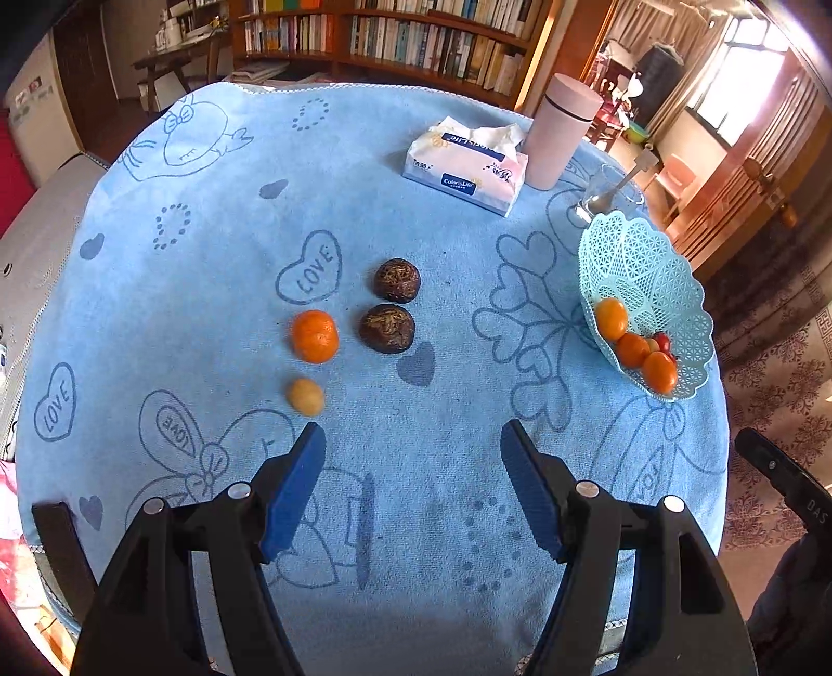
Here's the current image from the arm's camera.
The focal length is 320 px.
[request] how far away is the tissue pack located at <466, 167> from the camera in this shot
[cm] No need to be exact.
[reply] 30 centimetres.
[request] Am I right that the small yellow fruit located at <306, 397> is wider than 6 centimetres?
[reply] No.
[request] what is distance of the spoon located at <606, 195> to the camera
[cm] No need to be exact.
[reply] 32 centimetres.
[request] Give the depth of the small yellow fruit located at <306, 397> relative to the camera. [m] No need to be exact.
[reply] 0.21 metres.
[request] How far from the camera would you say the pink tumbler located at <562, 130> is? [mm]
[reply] 281 millimetres.
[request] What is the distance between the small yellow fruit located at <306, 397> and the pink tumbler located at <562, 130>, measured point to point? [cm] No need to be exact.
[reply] 38 centimetres.
